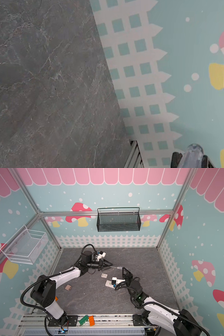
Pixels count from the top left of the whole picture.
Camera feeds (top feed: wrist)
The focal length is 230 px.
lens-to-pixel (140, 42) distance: 642 millimetres
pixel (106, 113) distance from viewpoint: 591 millimetres
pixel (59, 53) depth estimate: 456 millimetres
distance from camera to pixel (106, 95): 603 millimetres
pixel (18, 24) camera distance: 376 millimetres
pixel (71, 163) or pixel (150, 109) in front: pixel (71, 163)
